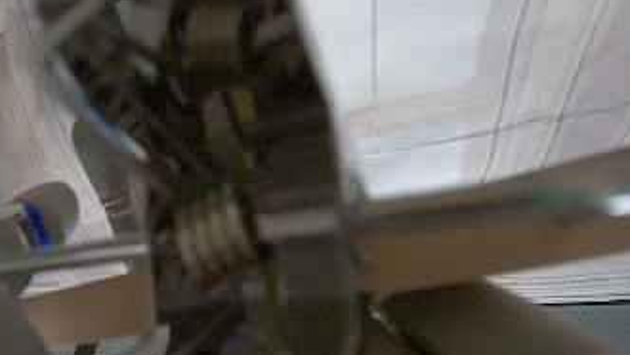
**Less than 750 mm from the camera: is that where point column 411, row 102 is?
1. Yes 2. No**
1. Yes

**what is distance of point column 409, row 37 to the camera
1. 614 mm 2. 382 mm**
2. 382 mm

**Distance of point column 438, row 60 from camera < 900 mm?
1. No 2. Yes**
2. Yes

